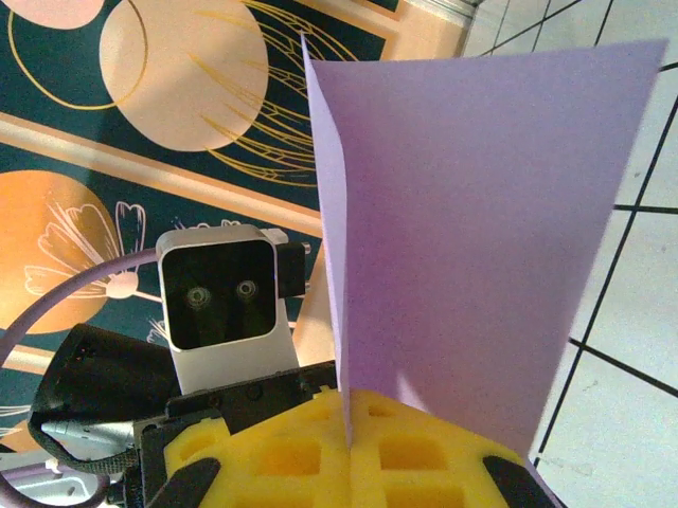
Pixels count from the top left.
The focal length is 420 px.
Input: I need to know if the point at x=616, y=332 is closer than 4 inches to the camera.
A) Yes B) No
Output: B
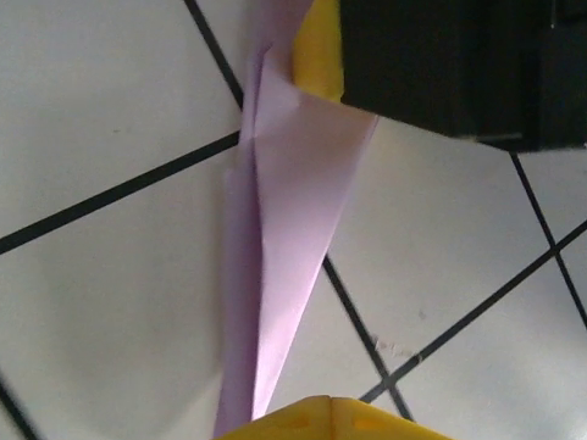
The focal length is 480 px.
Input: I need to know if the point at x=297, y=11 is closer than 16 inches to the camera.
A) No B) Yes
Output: B
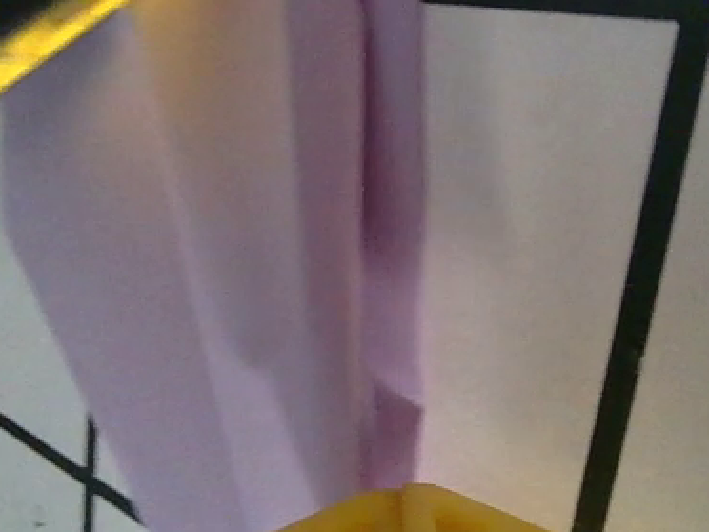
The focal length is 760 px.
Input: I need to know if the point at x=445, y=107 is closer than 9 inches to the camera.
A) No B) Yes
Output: B
